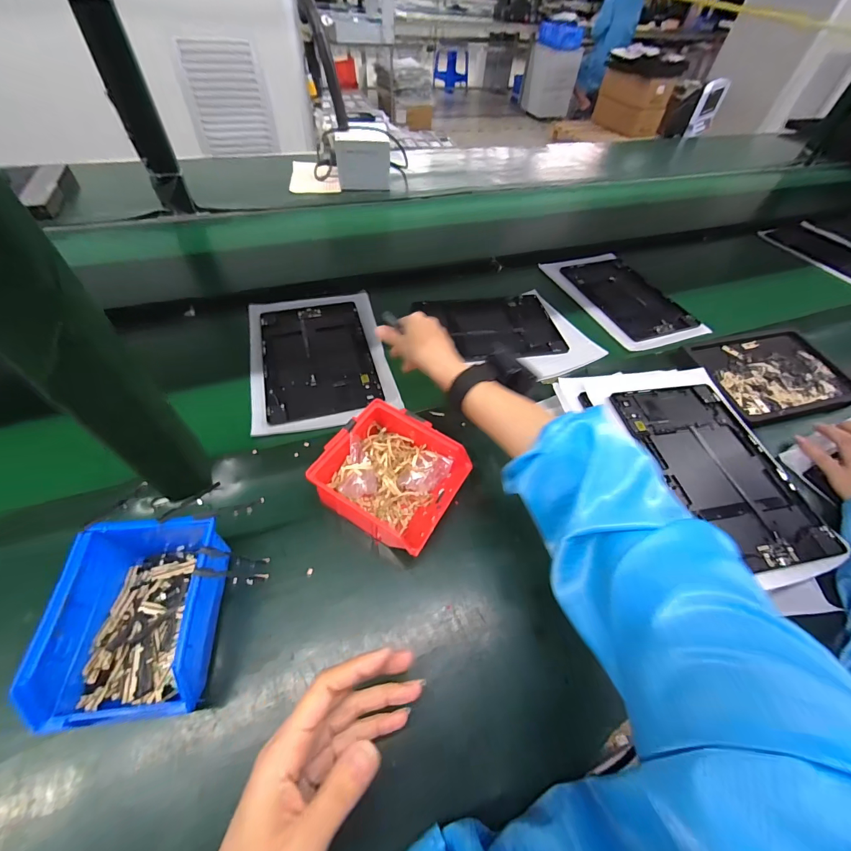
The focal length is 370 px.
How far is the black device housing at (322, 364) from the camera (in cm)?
55.8
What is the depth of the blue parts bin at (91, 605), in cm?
31.0
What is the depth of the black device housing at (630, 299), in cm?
71.4
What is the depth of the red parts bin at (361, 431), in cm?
40.2
